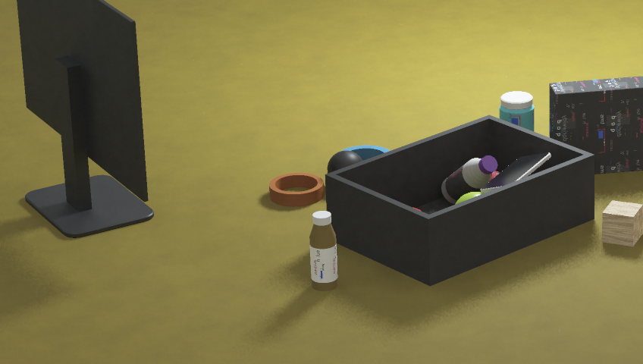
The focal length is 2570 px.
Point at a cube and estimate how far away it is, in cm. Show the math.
Pixel: (622, 223)
Opposite edges: (619, 244), (625, 202)
Span in pixels = √((625 - 619)² + (244 - 202)²) = 42 px
Actual span ≈ 7.3 cm
Depth = focal length · actual span / span in pixels = 2570 · 7.3 / 42 = 446.7 cm
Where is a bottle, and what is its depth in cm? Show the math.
Pixel: (323, 252)
Opposite edges: (321, 211), (325, 290)
Span in pixels = √((325 - 321)² + (290 - 211)²) = 79 px
Actual span ≈ 13.3 cm
Depth = focal length · actual span / span in pixels = 2570 · 13.3 / 79 = 432.7 cm
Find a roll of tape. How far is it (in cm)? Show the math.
Pixel: (296, 196)
Opposite edges: (269, 189), (323, 189)
Span in pixels = 323 - 269 = 54 px
Actual span ≈ 9.5 cm
Depth = focal length · actual span / span in pixels = 2570 · 9.5 / 54 = 452.1 cm
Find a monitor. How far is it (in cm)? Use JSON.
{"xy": [86, 111], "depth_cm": 442.8}
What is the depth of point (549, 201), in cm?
432.0
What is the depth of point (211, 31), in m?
5.361
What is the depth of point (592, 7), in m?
5.407
